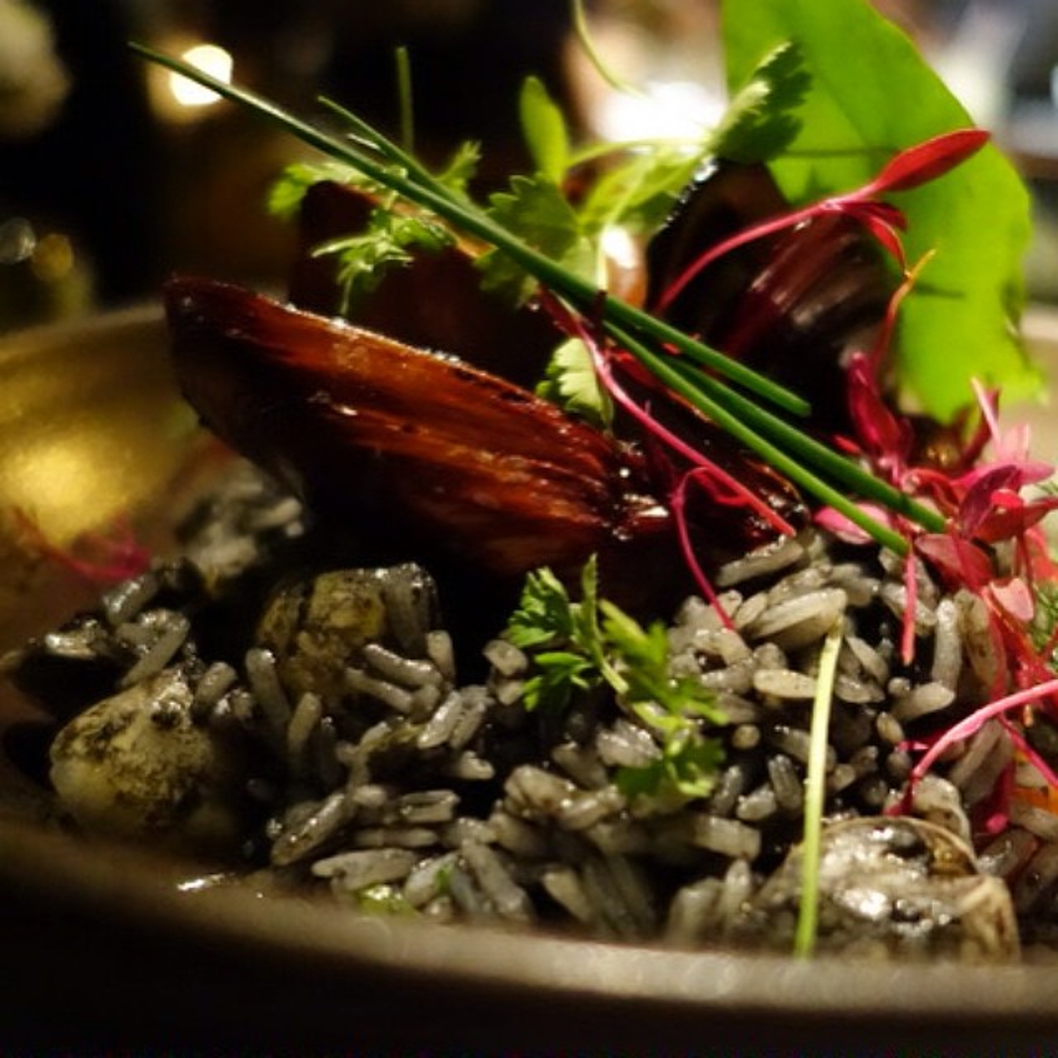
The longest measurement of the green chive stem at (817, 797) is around 29 mm.
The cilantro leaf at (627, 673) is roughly 14 mm across.
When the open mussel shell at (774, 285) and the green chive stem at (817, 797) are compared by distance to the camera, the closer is the green chive stem.
